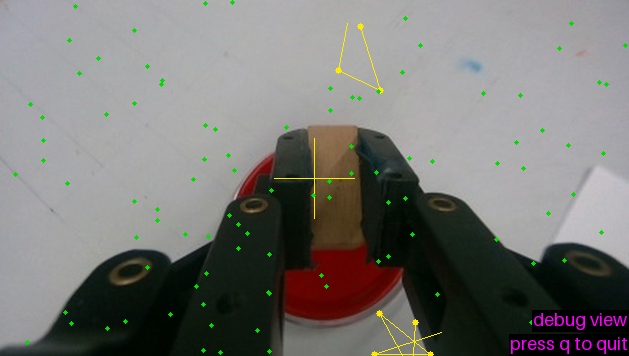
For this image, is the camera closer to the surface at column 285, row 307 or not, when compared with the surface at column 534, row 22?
Yes
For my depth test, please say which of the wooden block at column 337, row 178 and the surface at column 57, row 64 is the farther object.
surface at column 57, row 64
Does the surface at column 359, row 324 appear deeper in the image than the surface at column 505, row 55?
No
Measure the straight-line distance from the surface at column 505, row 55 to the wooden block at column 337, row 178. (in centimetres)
14.3
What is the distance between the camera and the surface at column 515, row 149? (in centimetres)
15.6
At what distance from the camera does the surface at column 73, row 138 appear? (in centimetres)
17.0
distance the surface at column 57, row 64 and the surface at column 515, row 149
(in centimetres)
25.8
